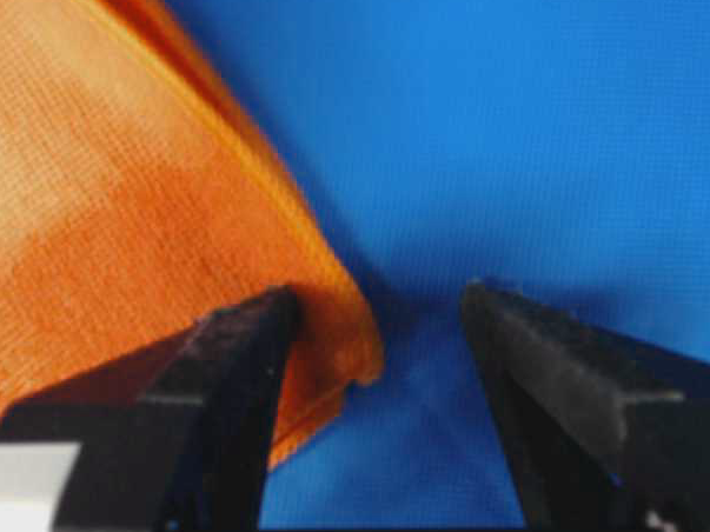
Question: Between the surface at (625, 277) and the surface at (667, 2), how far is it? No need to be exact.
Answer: About 0.06 m.

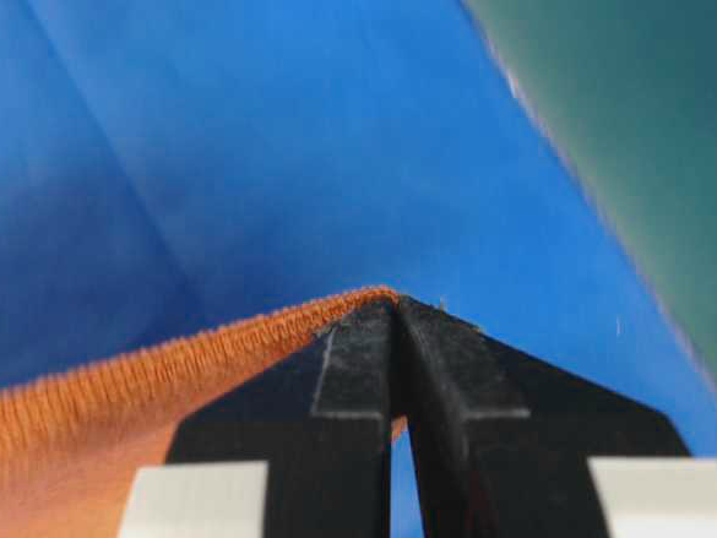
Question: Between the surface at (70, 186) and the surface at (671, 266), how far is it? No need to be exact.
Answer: About 0.25 m.

